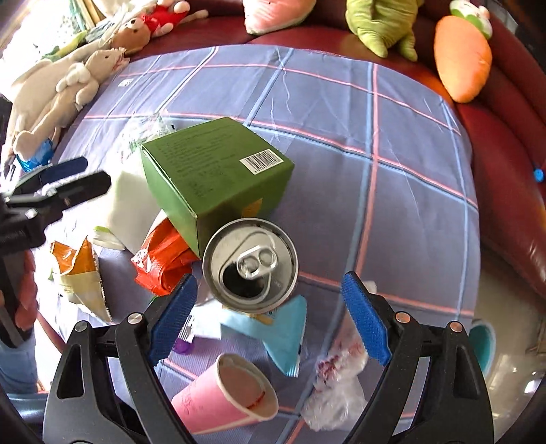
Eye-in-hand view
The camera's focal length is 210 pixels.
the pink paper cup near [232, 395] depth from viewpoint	11.4 cm.
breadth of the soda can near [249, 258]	5.5 cm.
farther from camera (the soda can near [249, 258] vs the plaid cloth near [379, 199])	The plaid cloth.
